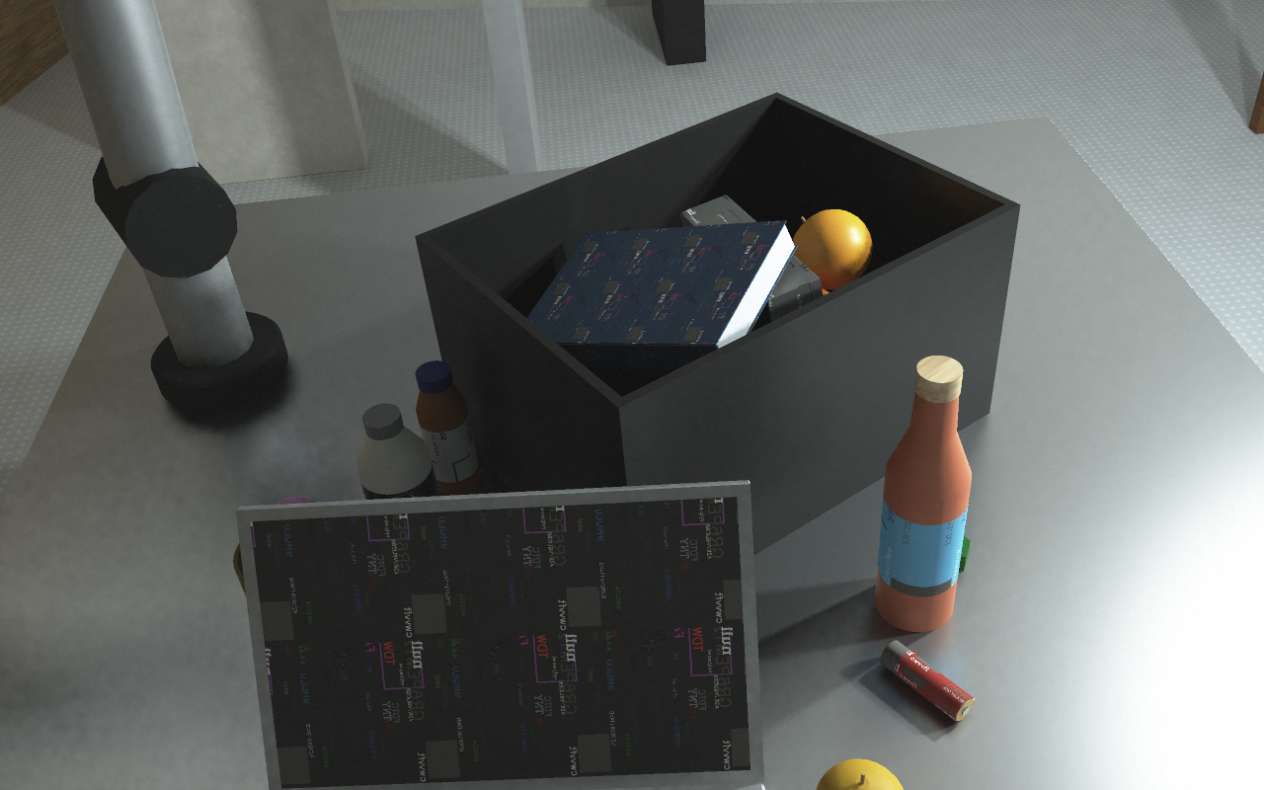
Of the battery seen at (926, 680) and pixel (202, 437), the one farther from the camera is pixel (202, 437).
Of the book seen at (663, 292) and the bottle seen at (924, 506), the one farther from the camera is the book.
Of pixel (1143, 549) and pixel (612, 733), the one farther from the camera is pixel (1143, 549).
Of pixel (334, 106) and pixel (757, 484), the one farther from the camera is pixel (334, 106).
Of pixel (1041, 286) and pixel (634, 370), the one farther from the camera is pixel (1041, 286).
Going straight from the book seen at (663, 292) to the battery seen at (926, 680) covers 35.7 cm.
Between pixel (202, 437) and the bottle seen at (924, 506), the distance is 70.7 cm.
